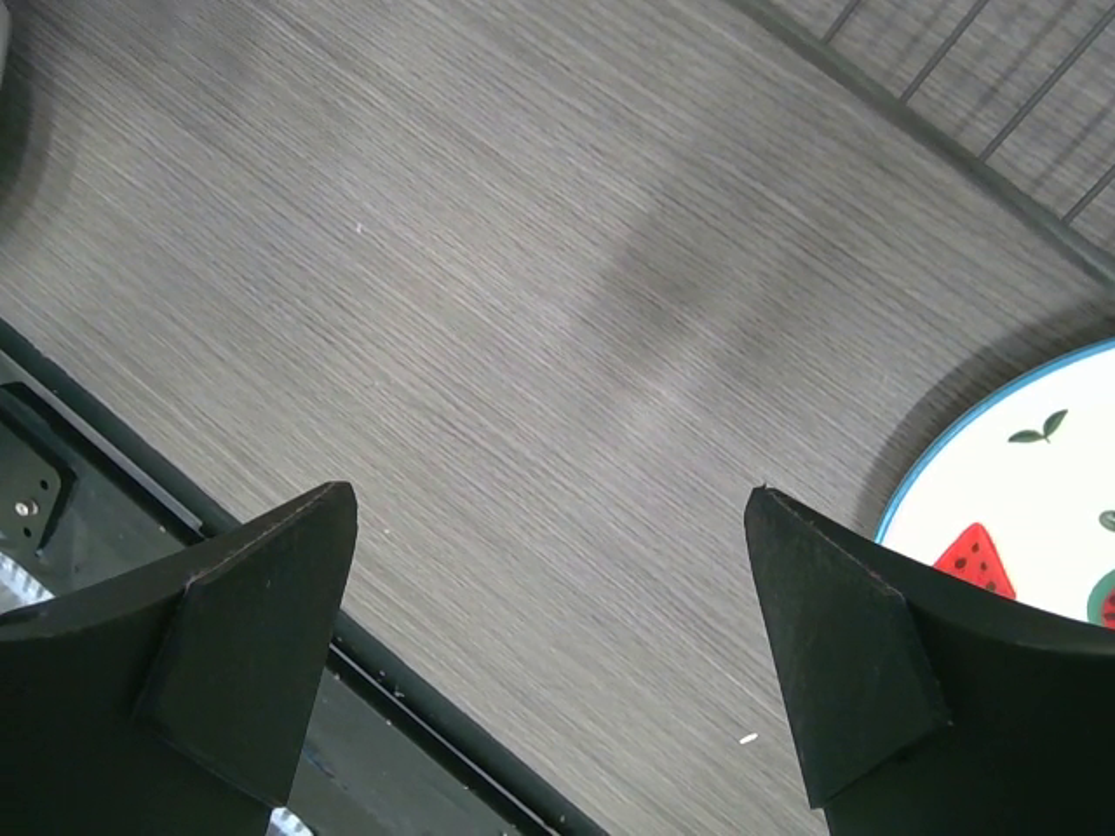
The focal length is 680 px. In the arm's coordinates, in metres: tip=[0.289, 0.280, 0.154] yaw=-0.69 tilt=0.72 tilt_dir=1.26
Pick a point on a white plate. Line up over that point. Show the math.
White plate: pixel (1023, 469)
Going straight down, the gripper lands at: (657, 392)
Error right in the image ≈ 0.130 m
Error up in the image ≈ -0.017 m
Image right, in the arm's axes = (cos(yaw), sin(yaw)) = (cos(-0.69), sin(-0.69)) = (0.771, -0.637)
Image up, in the arm's axes = (-sin(yaw), cos(yaw)) = (0.637, 0.771)
Move = error right × image right + error up × image up = 0.130 × (0.771, -0.637) + (-0.017) × (0.637, 0.771) = (0.089, -0.096) m
Target = tip + move = (0.289, 0.280) + (0.089, -0.096) = (0.378, 0.184) m
Length of the move = √(0.089² + (-0.096)²) = 0.131 m
Lined up before the move (within 0.02 m)? 0.131 ≥ 0.02, so no
